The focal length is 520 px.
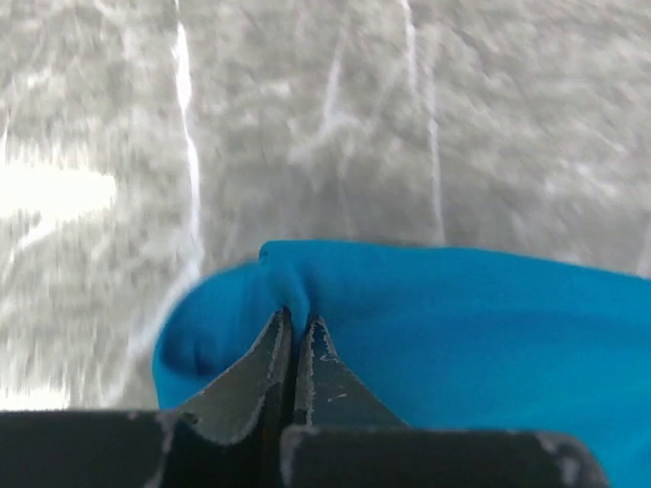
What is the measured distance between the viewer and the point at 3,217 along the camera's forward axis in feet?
0.608

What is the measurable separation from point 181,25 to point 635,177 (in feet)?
0.784

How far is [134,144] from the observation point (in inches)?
7.78

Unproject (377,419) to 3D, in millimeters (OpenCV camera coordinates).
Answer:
(8, 26, 77)

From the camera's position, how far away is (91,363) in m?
0.198

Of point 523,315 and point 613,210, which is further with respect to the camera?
point 613,210

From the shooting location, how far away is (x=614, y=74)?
0.876ft

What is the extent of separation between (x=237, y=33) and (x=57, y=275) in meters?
0.116

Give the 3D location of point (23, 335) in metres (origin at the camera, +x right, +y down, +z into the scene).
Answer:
(-0.113, 0.034, 0.190)

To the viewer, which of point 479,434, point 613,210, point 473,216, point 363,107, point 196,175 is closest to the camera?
point 479,434

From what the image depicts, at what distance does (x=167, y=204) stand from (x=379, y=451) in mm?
185

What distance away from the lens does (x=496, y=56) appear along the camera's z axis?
244 mm

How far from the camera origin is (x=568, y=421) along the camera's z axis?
196 millimetres

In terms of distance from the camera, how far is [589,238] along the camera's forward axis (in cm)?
27.0

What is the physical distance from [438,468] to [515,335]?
6.53 inches

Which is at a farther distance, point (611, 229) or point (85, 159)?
point (611, 229)

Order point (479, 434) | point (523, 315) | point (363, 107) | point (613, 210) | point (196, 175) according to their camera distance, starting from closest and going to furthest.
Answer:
point (479, 434) → point (523, 315) → point (196, 175) → point (363, 107) → point (613, 210)

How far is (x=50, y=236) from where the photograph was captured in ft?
0.625

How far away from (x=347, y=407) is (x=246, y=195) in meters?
0.143

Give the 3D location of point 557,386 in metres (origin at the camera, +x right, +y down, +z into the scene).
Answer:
(0.086, 0.053, 0.190)

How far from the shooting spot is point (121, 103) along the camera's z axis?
7.69 inches

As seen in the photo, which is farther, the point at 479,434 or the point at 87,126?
the point at 87,126

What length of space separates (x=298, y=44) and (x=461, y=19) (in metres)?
0.078
